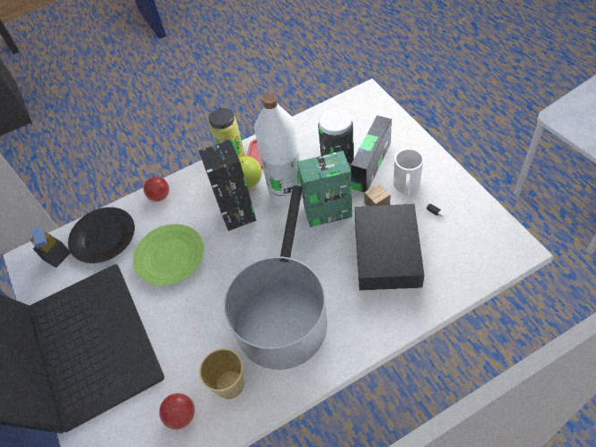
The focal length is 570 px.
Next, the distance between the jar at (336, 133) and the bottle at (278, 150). 0.18m
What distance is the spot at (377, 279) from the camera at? 1.19m
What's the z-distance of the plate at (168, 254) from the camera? 1.33m
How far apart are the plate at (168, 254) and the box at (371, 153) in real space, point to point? 0.53m
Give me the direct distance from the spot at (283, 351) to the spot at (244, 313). 0.18m
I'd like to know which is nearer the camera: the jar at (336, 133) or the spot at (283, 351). the spot at (283, 351)
